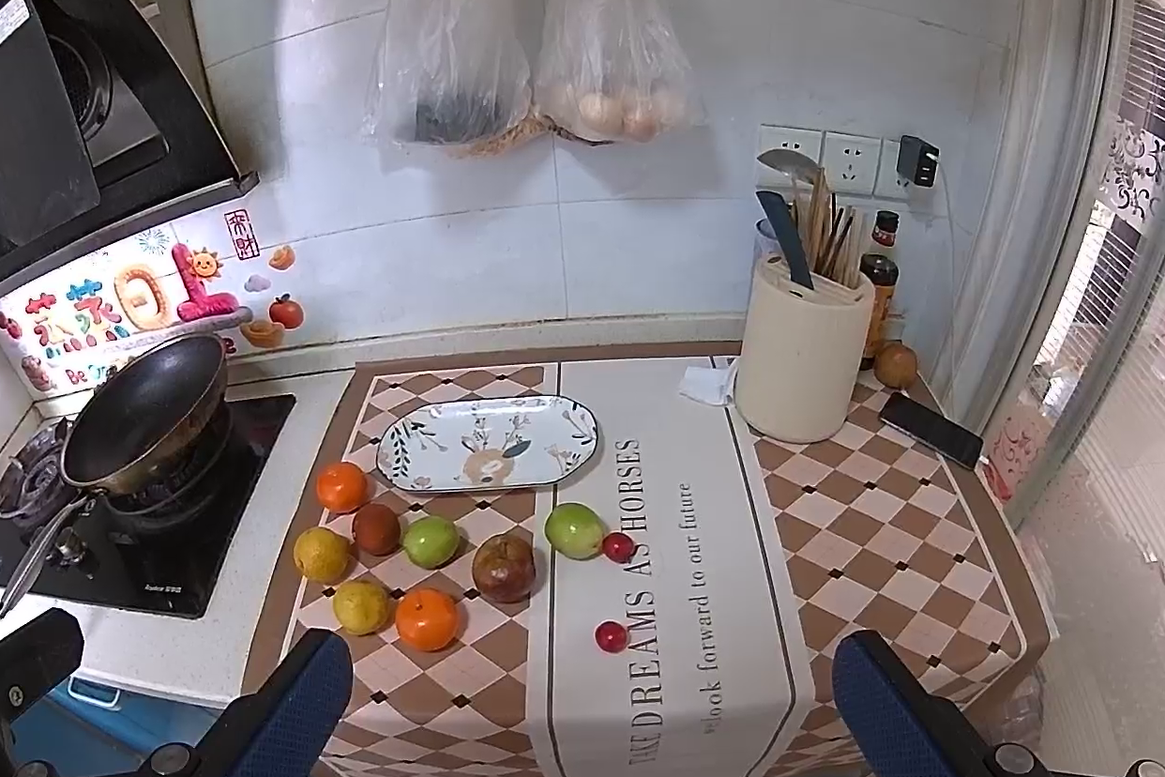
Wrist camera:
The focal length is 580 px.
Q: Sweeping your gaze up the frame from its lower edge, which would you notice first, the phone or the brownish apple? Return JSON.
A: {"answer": "the brownish apple"}
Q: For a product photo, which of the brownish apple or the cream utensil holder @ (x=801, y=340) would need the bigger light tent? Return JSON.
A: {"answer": "the cream utensil holder"}
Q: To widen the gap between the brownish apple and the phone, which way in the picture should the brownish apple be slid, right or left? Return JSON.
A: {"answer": "left"}
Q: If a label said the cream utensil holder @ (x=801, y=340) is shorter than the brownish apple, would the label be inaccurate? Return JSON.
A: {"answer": "yes"}
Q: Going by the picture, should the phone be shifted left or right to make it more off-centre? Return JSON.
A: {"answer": "right"}
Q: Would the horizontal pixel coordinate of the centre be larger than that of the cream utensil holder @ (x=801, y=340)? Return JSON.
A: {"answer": "no"}
